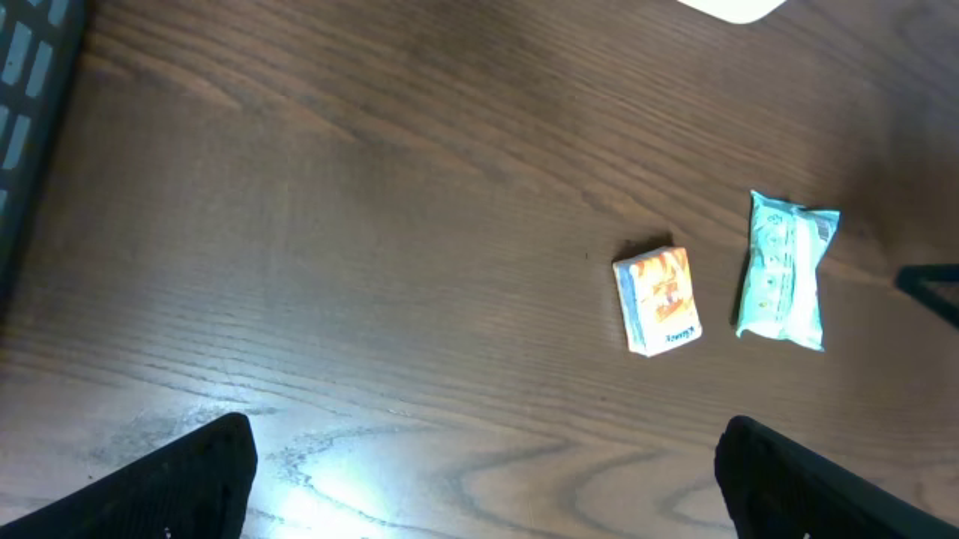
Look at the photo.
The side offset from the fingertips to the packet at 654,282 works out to 5.0 inches right.
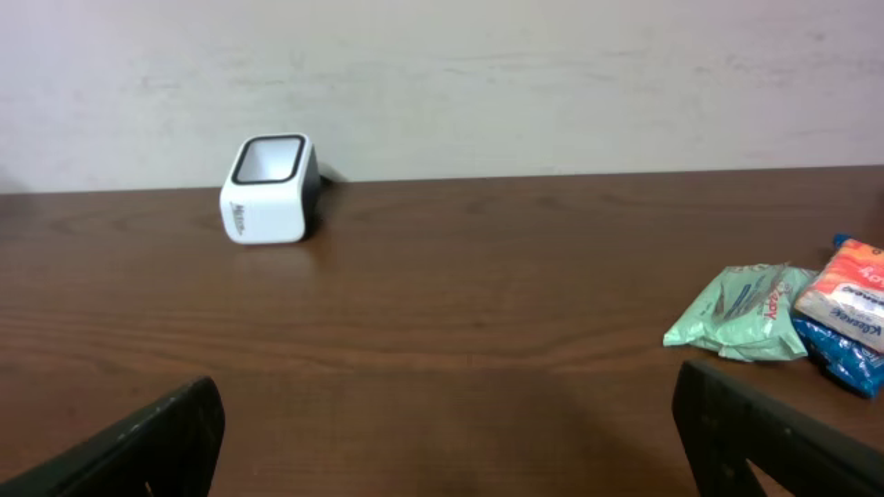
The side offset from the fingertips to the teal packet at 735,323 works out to 8.1 inches right.
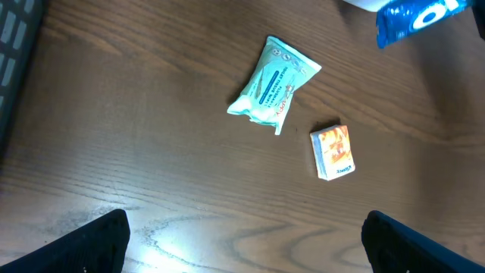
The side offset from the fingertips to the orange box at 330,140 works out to 5.0 inches right.
